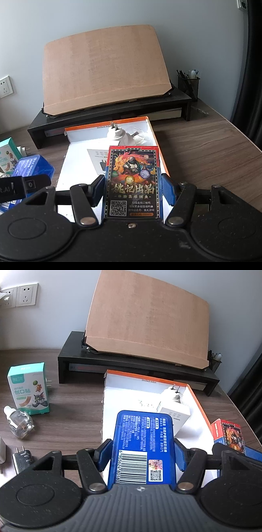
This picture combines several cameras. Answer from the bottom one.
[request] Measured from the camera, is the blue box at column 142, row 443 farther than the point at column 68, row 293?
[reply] no
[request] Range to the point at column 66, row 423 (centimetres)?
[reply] 27.8 centimetres or so.
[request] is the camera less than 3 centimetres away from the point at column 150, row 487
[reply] no
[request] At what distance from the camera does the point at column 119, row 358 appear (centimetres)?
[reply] Around 35.8 centimetres.
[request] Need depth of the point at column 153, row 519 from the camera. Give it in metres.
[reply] 0.040 metres.
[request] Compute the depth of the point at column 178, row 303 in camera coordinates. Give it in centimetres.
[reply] 39.1 centimetres or so.
